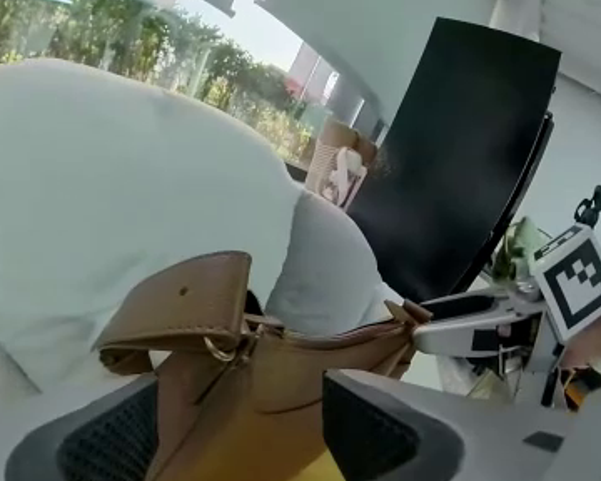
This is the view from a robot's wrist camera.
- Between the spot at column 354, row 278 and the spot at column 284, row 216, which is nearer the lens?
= spot at column 284, row 216
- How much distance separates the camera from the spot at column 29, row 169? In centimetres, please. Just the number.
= 11.3
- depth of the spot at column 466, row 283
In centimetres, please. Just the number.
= 58.7
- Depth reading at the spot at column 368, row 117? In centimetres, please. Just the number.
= 106.9
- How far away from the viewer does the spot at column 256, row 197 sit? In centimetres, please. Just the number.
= 33.0
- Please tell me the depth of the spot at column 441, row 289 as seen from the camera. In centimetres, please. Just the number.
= 59.3
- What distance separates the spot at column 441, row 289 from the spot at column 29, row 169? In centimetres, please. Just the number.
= 74.2
